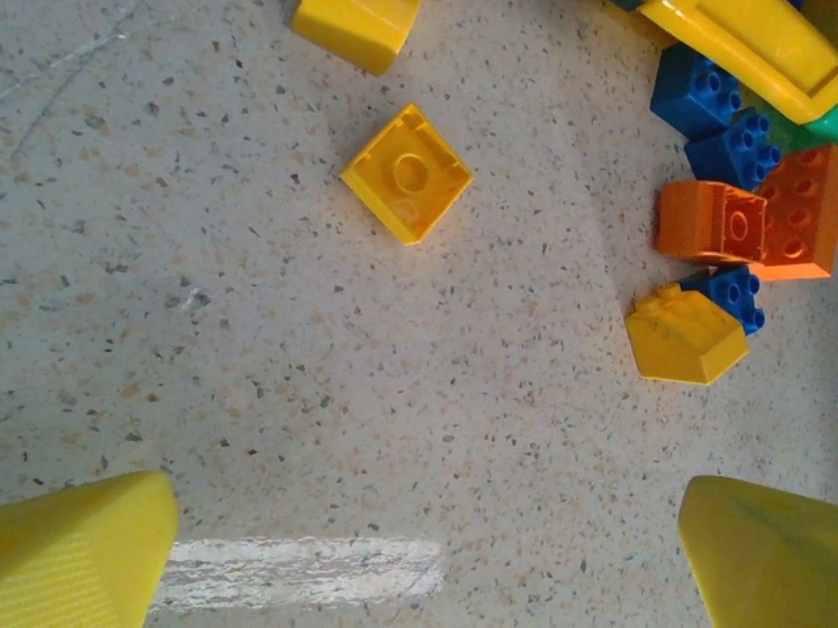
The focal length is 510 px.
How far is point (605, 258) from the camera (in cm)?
21.6
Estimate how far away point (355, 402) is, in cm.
16.3
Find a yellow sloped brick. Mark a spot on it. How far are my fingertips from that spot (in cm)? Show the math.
Where the fingertips would meet: pixel (425, 500), depth ≈ 9.3 cm
Yellow sloped brick: pixel (686, 336), depth ≈ 20.3 cm
Forward = object depth - fingertip depth = 20.3 - 9.3 = 11.0 cm
Right of the fingertips ≈ 10.6 cm
Down from the fingertips ≈ -2.5 cm
Distance = √(forward² + right² + down²) = √(11.0² + 10.6² + (-2.5)²) = 15.5 cm
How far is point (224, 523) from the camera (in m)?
0.144
